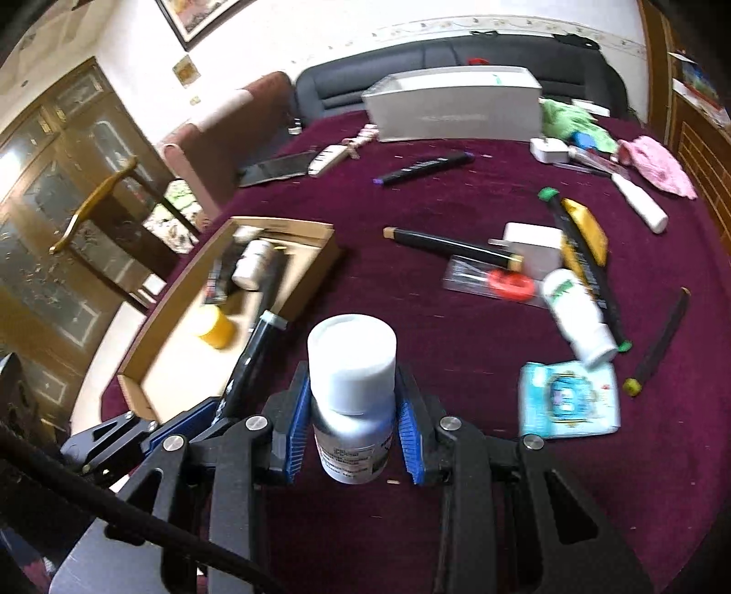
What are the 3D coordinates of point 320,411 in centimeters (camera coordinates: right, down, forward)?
(-1.0, 3.7, 9.0)

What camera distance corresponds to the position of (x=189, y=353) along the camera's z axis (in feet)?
1.01

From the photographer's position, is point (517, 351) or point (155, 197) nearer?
point (517, 351)

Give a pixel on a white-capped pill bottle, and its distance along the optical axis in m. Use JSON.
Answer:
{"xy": [351, 393], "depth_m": 0.079}

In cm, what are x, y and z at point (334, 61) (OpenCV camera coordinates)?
(-10.1, -137.3, 118.0)

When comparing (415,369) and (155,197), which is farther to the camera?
(155,197)

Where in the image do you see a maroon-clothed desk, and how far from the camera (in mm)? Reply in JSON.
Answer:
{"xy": [411, 205], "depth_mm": 324}

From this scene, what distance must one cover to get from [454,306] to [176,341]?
348 millimetres

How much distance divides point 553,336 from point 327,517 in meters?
0.22

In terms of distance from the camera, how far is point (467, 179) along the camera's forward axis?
319mm

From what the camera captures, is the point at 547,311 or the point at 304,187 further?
the point at 304,187

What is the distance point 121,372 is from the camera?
292 millimetres

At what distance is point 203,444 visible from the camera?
6.8 centimetres

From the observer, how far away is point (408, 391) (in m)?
0.09

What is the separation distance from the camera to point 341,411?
84 mm

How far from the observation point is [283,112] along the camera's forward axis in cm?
144.8

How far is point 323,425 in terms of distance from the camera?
9.1 cm

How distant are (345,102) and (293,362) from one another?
1.50 meters

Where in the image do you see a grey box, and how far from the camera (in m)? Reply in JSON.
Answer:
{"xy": [452, 107], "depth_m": 0.334}

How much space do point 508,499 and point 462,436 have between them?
0.084 ft
